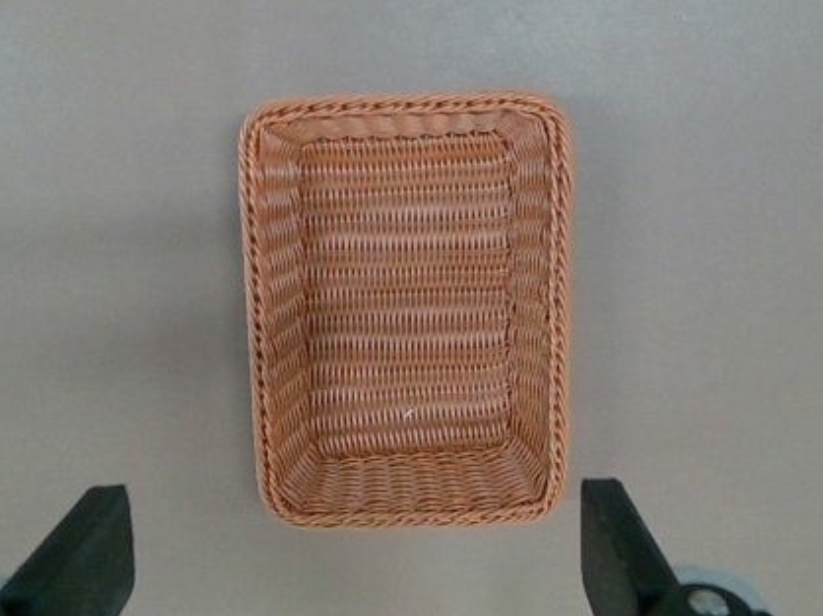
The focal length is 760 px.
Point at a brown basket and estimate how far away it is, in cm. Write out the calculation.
Location: (406, 219)
Edges: (403, 96), (412, 523)
Apparent size = sqrt((412 - 403)^2 + (523 - 96)^2) = 427 px
True size ≈ 33.0 cm
Depth = focal length * true size / apparent size = 760 * 33.0 / 427 = 58.7 cm
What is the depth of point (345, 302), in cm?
62.9
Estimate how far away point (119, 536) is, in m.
0.14
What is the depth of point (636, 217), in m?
0.61
